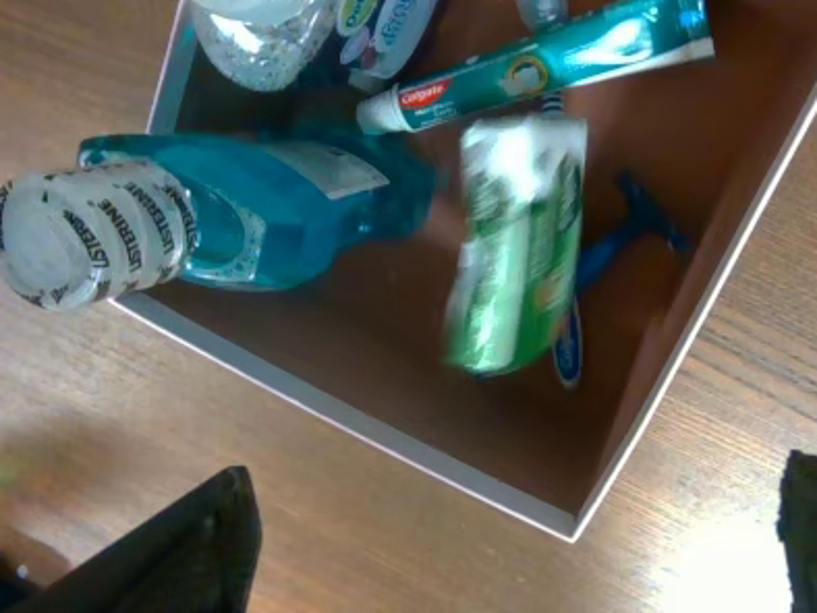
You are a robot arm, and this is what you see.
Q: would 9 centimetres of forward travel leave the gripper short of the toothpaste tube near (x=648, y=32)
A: Yes.
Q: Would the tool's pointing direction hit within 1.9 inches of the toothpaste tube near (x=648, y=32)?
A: No.
